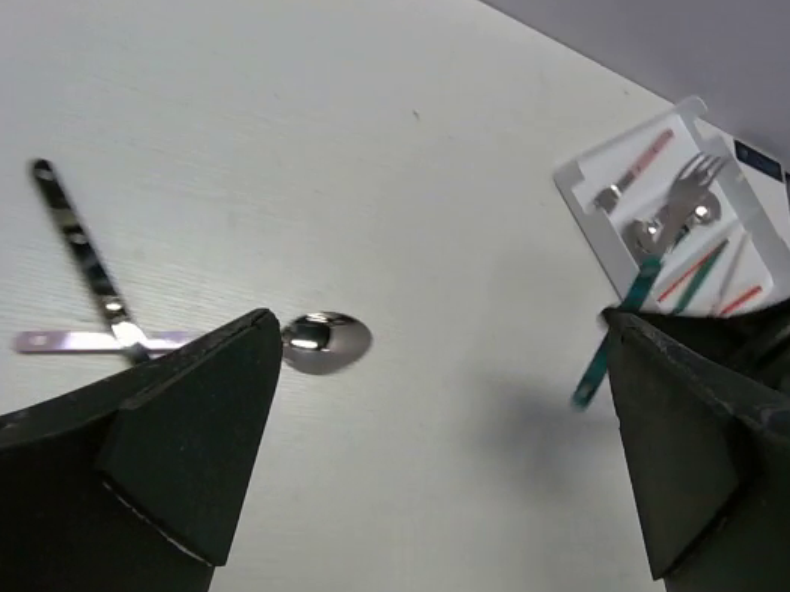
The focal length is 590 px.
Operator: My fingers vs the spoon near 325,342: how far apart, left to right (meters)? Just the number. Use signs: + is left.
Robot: 0.09
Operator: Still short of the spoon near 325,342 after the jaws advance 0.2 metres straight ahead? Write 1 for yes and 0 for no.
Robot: 0
